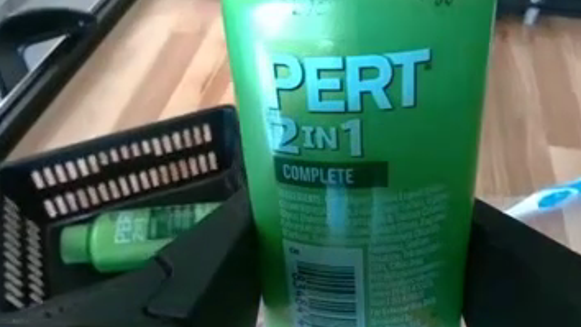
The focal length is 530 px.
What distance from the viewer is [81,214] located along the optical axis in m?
0.365

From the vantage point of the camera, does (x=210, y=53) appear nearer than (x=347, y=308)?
No

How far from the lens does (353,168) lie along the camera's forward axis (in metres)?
0.072

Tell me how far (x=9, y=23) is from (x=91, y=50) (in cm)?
7.2

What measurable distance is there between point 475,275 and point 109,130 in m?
0.390

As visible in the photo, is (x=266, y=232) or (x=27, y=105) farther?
(x=27, y=105)

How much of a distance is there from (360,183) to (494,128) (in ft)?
1.264

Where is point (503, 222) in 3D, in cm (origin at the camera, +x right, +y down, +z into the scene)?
(3.5, 1.0, 8.8)

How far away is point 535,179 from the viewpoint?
38.4 cm

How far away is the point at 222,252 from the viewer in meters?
0.078

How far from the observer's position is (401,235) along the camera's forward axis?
7.7cm

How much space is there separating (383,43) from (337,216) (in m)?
0.026

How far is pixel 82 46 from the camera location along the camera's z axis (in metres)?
0.499

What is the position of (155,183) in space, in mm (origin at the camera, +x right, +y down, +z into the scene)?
(-94, 13, 374)

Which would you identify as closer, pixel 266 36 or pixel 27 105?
pixel 266 36

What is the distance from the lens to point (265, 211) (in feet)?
0.268

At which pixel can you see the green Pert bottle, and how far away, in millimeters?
(358, 128), 69 millimeters

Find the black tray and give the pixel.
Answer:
(117, 202)

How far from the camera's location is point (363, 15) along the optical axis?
0.062 meters
